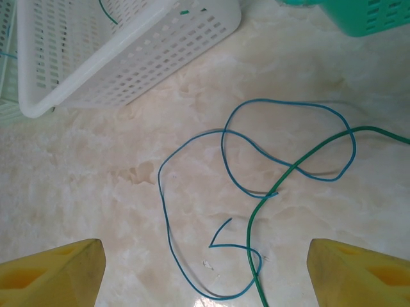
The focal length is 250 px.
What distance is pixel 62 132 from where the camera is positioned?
411 millimetres

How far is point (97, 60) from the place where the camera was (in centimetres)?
19.5

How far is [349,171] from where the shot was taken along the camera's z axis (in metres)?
0.185

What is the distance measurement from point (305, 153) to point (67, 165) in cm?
34.6

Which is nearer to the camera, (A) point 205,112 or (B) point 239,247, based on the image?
(B) point 239,247

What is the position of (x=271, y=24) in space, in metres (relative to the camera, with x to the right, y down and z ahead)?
(0.063, -0.126, 0.239)

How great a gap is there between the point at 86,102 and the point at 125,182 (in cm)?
10.4

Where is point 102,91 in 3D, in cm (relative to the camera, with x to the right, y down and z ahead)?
(-10.8, -6.8, 26.2)

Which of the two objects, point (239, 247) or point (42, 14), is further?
point (42, 14)

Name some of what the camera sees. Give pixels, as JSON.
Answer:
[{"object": "loose cables", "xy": [291, 167]}]

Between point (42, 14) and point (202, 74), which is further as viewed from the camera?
point (42, 14)

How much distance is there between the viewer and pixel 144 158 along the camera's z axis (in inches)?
11.80

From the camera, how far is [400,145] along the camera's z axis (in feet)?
0.563

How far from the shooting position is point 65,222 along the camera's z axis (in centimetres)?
36.5

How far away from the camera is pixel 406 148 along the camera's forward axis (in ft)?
0.555

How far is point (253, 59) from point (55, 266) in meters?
0.231

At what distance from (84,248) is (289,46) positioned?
0.225 m

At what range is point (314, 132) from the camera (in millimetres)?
203
